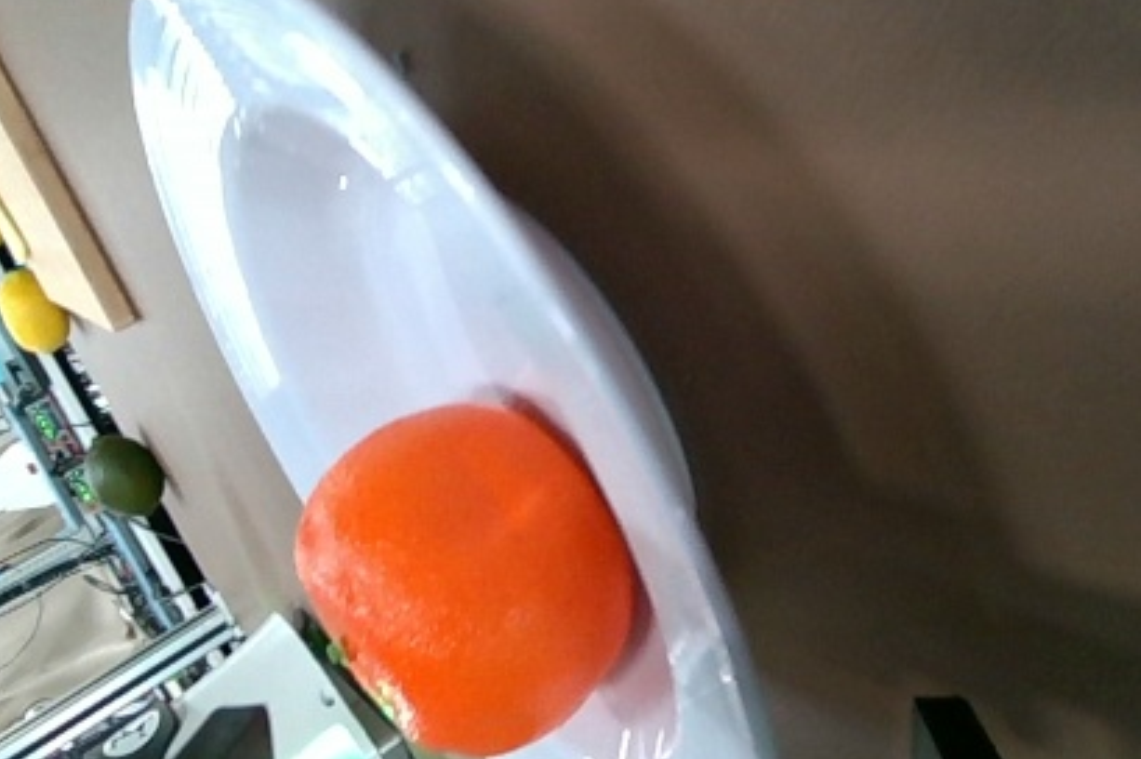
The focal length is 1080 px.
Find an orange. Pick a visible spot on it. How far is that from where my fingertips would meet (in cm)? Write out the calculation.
Where the fingertips would meet: pixel (596, 715), depth ≈ 16.4 cm
Orange: pixel (467, 567), depth ≈ 19.9 cm
Forward = object depth - fingertip depth = 19.9 - 16.4 = 3.5 cm
Right of the fingertips ≈ -2.6 cm
Down from the fingertips ≈ -1.5 cm
Total distance = sqrt(forward^2 + right^2 + down^2) = sqrt(3.5^2 + (-2.6)^2 + (-1.5)^2) = 4.6 cm
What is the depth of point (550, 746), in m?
0.27
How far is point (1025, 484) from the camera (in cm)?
13.7
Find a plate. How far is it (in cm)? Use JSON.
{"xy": [372, 288], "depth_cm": 26.9}
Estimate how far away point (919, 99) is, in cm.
12.1
